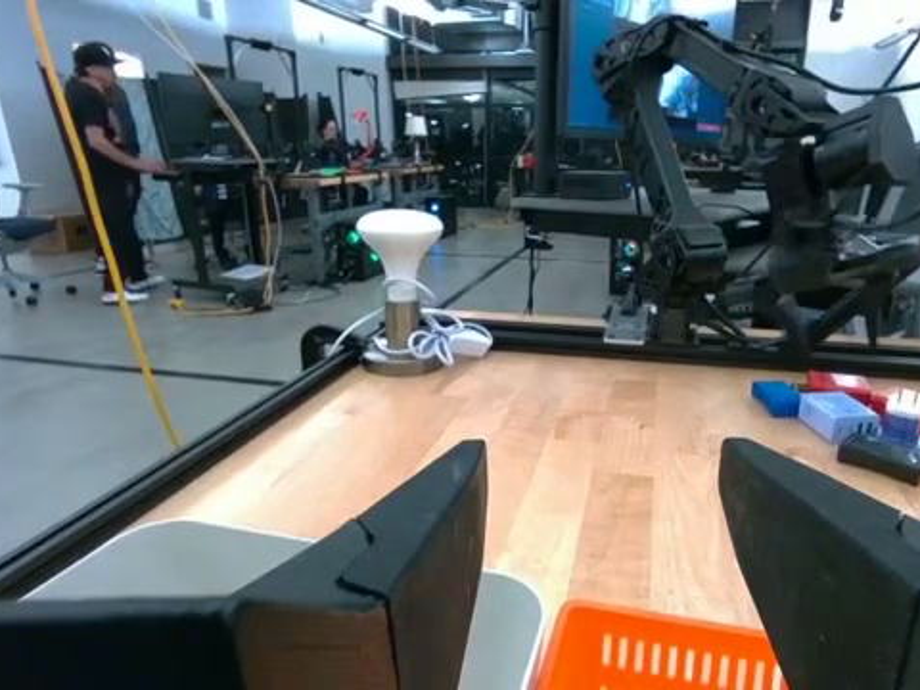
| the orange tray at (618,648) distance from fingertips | 181mm |
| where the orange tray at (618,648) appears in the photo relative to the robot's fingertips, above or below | below |
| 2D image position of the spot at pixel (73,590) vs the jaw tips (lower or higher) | lower |
